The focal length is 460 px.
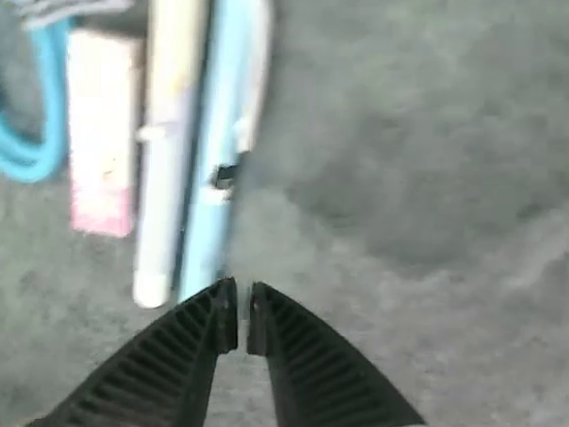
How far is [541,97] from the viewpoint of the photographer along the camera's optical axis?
0.461 ft

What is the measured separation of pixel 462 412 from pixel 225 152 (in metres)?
0.145

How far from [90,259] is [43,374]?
0.063 m

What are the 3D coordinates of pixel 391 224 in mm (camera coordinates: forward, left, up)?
(157, -36, -4)

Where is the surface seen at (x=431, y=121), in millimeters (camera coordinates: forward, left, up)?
(144, -45, 28)

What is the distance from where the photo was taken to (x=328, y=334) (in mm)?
108

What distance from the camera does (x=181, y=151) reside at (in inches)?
5.56

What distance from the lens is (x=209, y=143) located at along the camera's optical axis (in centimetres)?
14.1

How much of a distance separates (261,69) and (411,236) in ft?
0.243

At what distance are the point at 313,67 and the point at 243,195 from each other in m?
0.046

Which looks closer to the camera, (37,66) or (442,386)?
(37,66)

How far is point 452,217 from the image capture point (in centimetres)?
15.6

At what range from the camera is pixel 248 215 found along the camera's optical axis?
0.157 metres

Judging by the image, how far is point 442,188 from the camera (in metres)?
0.152

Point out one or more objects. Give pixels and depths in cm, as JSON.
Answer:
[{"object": "pink eraser", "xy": [101, 129], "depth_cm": 13.1}, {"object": "blue pen", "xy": [229, 97], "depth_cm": 13.8}, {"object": "cream pen", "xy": [168, 129], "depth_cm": 13.5}]

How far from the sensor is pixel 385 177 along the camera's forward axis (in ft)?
0.495

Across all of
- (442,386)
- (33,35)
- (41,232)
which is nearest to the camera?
(33,35)

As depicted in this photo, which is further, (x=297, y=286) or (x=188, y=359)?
(x=297, y=286)
